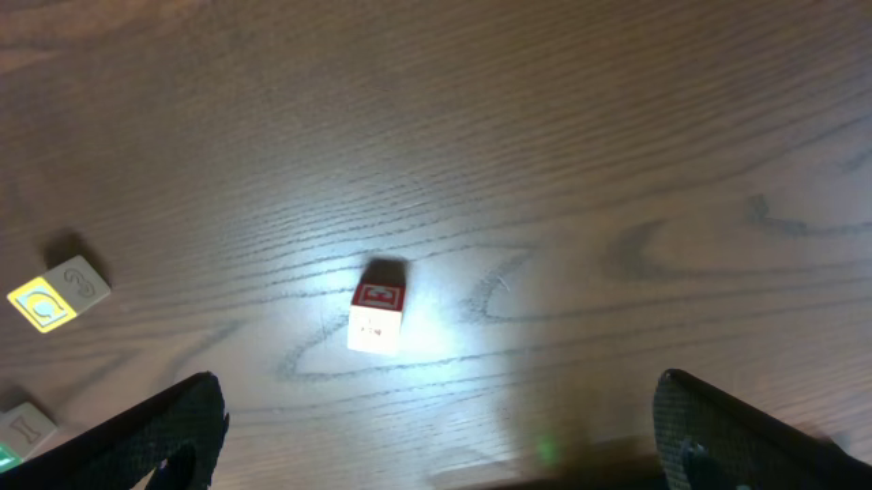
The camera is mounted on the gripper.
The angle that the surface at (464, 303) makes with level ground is 0°.
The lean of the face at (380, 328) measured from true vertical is 87°.
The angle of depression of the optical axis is 67°.
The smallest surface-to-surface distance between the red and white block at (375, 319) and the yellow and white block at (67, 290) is 6.2 in.
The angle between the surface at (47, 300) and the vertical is 88°.
